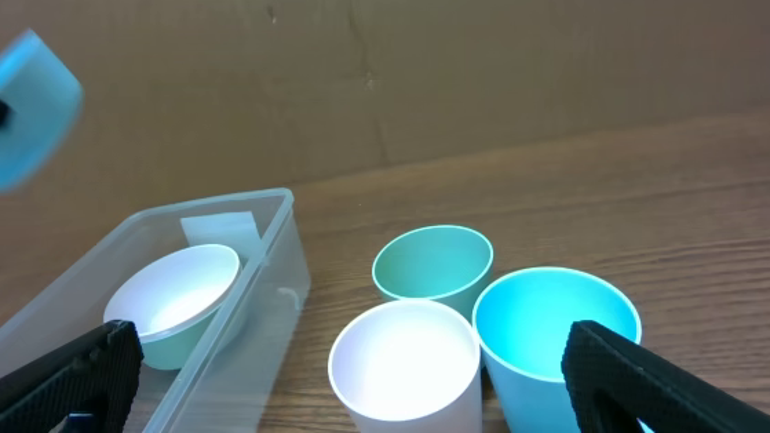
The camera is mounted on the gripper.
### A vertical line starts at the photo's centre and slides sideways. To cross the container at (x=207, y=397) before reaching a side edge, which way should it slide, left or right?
Left

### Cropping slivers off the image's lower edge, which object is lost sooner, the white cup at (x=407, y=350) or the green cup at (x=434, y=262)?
The white cup

